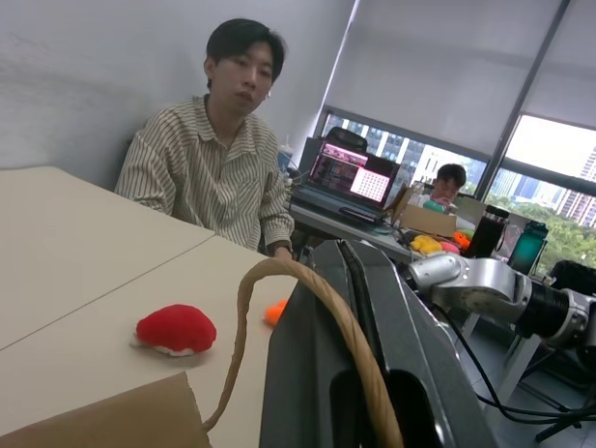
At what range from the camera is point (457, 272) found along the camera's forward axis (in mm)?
425

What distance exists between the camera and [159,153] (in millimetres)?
907

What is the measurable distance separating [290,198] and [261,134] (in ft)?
1.103

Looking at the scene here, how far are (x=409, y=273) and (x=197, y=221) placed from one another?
2.232 feet

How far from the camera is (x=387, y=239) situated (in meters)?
1.262

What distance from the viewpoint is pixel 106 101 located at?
3.016ft

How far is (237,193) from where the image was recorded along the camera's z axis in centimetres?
103.3

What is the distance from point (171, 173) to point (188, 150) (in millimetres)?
72

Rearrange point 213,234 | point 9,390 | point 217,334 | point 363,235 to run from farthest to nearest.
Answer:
point 363,235, point 213,234, point 217,334, point 9,390

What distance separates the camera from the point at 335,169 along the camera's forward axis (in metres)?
1.530

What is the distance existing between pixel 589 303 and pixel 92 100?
0.997m

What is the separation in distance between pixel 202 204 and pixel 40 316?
632 millimetres

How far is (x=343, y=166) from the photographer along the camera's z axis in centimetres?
151.9

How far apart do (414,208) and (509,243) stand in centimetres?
33.3

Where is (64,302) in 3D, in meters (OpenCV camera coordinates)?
(-0.246, 0.083, 0.399)

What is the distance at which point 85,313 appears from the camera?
39.3cm

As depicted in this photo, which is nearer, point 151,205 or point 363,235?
point 151,205

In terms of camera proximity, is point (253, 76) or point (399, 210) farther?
point (399, 210)

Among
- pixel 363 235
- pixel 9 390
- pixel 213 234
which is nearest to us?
pixel 9 390

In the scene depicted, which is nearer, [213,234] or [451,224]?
[213,234]

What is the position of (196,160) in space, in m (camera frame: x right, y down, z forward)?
(-0.254, -0.159, 0.952)

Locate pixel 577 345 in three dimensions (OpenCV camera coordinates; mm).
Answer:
(292, 127, 395)

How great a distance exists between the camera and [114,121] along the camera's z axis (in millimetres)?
962
